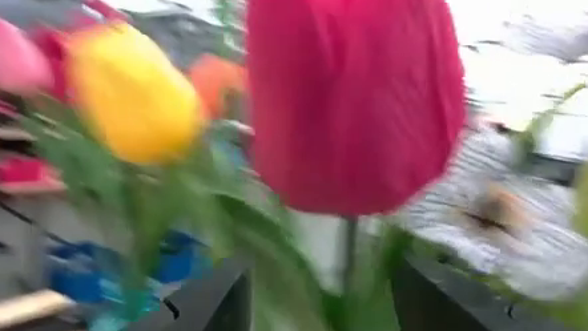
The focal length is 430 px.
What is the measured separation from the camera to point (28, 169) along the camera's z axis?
210.8 cm

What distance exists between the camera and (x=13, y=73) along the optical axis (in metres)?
0.276

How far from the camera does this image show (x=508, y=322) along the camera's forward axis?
0.218 feet

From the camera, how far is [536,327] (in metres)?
0.065

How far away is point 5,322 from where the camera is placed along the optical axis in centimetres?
72.4

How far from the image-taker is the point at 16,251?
3020mm

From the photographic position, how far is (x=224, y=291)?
0.249 feet
